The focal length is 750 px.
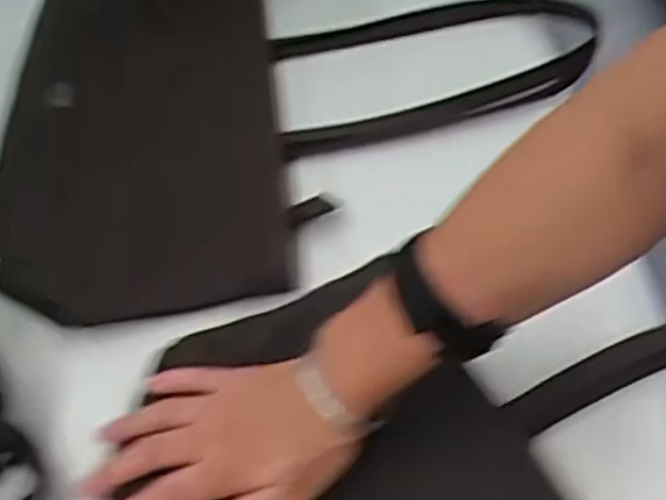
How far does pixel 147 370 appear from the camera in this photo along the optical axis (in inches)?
18.37

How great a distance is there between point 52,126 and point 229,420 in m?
0.318

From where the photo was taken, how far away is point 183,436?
0.428 m

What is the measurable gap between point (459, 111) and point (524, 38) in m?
0.144

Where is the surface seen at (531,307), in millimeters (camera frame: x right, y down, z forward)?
(93, 27, 352)

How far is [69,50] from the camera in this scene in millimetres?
613

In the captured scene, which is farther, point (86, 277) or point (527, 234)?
point (86, 277)

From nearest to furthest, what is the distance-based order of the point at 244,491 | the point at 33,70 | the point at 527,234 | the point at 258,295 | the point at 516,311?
1. the point at 527,234
2. the point at 516,311
3. the point at 244,491
4. the point at 258,295
5. the point at 33,70

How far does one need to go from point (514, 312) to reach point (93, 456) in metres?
0.253

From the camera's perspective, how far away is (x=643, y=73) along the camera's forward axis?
0.280m

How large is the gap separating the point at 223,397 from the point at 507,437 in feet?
0.532

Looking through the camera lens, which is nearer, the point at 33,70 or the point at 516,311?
the point at 516,311

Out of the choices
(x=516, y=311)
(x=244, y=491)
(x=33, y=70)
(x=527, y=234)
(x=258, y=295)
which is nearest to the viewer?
(x=527, y=234)

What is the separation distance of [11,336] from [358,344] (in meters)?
0.260

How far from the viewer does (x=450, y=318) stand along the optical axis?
35.3 cm

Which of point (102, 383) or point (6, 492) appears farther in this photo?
point (102, 383)

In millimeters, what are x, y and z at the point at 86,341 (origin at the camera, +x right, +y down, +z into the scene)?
(-163, 60, 499)

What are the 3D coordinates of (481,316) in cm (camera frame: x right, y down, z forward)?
(7.0, 3.1, 35.3)

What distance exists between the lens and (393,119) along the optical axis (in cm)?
60.6

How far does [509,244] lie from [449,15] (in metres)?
0.450

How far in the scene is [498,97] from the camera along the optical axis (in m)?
0.598

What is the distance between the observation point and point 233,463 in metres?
0.410

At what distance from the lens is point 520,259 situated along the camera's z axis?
0.316 meters
